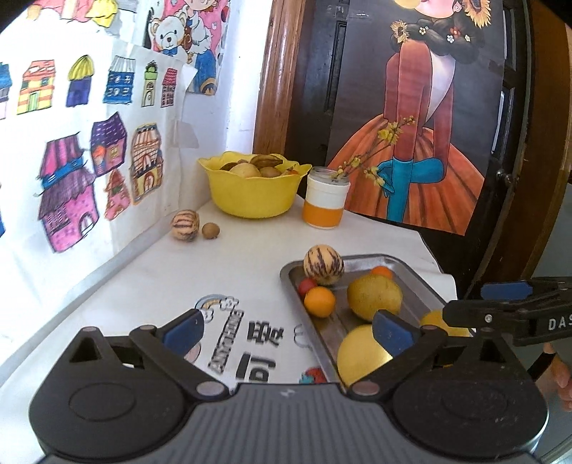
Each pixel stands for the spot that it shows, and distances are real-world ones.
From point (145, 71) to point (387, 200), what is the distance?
2.580ft

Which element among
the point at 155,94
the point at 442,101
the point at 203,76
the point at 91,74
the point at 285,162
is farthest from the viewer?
the point at 442,101

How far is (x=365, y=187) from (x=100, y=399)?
868 mm

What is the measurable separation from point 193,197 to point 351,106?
54.6cm

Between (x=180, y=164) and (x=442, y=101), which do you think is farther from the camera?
(x=442, y=101)

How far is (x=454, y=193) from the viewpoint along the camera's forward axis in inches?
31.21

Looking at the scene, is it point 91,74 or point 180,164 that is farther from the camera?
point 180,164

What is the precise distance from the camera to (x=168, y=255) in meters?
0.356

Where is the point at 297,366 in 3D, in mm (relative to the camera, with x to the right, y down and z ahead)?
(9, 111, 230)

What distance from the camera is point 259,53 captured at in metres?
0.490

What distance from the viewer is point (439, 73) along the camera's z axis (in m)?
0.608

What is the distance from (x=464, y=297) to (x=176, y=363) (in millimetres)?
1236

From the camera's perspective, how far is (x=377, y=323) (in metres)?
0.135

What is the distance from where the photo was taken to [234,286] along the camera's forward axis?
32.3 centimetres

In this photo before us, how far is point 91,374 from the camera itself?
2.04 inches

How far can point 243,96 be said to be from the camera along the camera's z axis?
0.542 m

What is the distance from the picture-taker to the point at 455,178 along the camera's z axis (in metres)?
0.768

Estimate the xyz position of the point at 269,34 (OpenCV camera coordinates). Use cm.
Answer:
(-4.2, -48.2, 45.5)

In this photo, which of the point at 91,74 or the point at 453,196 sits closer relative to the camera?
the point at 91,74

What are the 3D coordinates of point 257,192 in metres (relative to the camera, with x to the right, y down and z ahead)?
(-0.050, -0.092, 0.439)

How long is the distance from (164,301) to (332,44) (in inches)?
31.65

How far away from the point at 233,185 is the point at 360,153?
0.505m

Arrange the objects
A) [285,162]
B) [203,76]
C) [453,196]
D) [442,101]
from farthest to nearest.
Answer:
[453,196]
[442,101]
[285,162]
[203,76]
